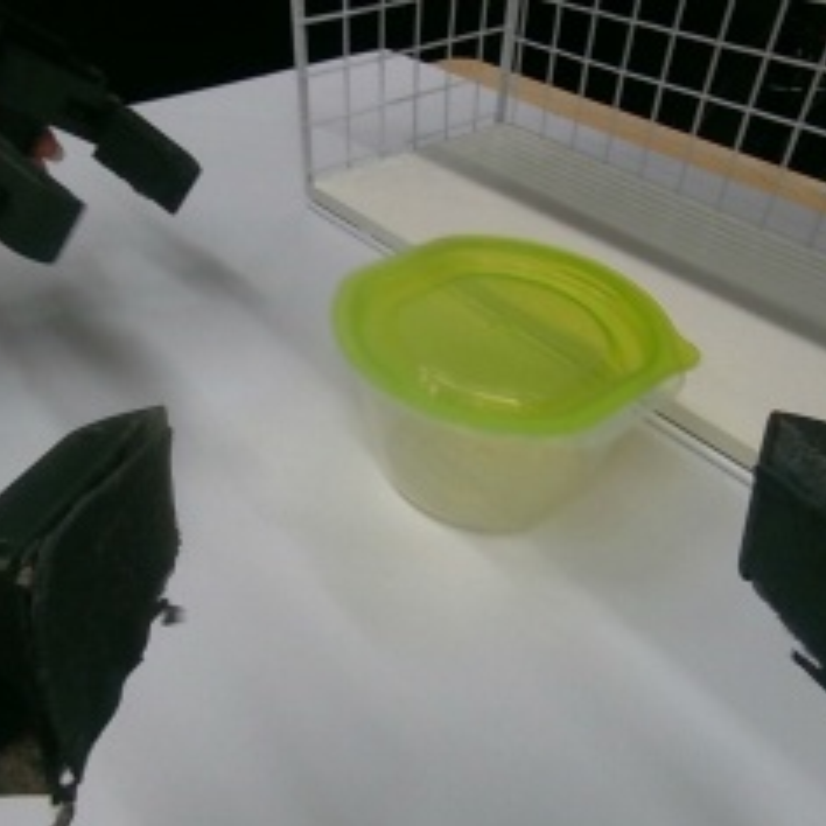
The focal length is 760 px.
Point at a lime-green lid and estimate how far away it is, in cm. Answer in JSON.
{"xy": [495, 327], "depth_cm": 24.9}
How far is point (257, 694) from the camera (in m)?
0.209
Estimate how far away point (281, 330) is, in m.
0.342
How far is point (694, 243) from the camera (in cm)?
37.8
